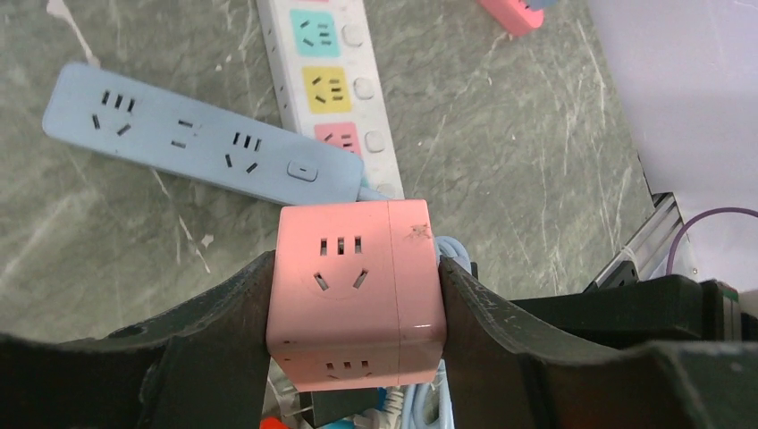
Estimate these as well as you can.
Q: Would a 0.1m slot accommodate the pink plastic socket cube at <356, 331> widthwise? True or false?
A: true
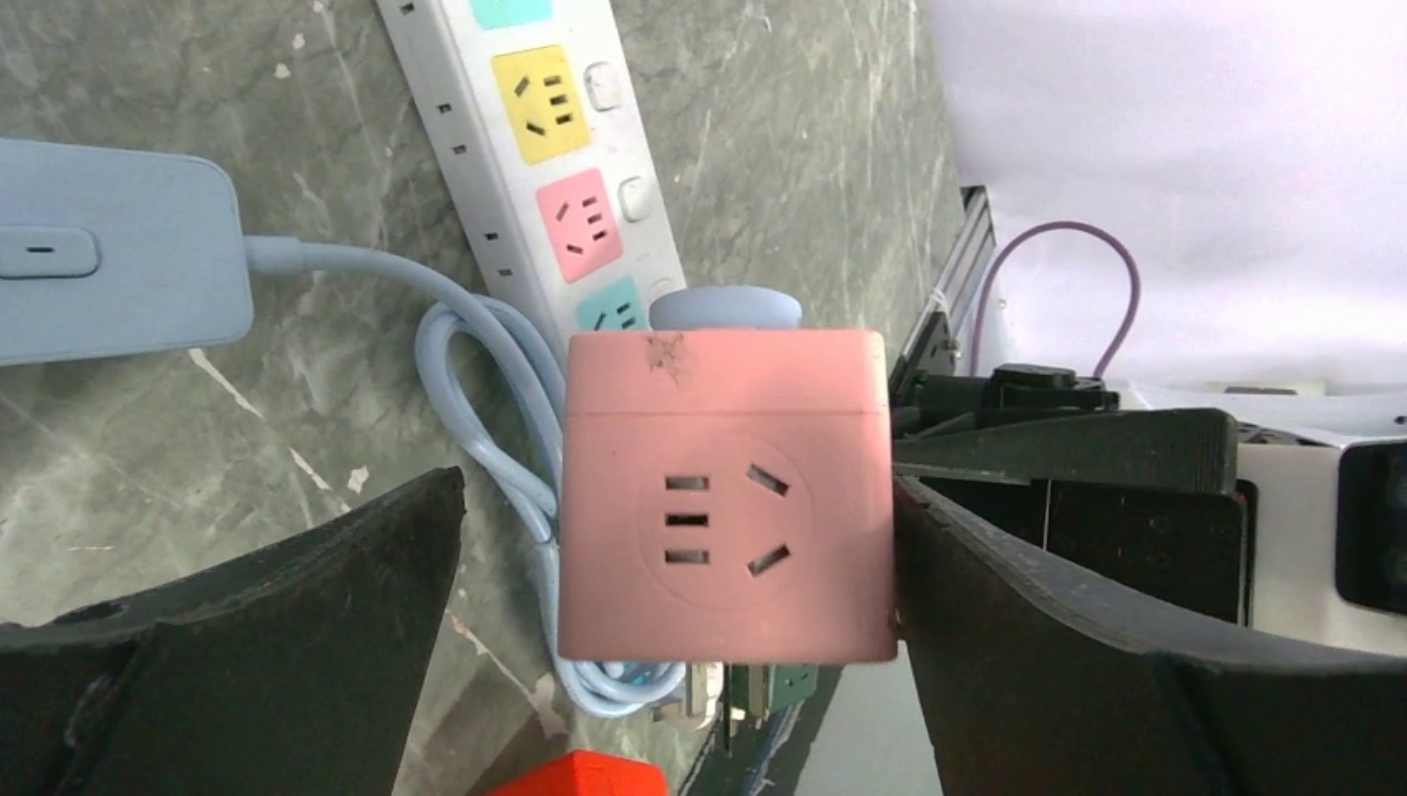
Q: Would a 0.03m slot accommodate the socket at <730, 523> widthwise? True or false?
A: false
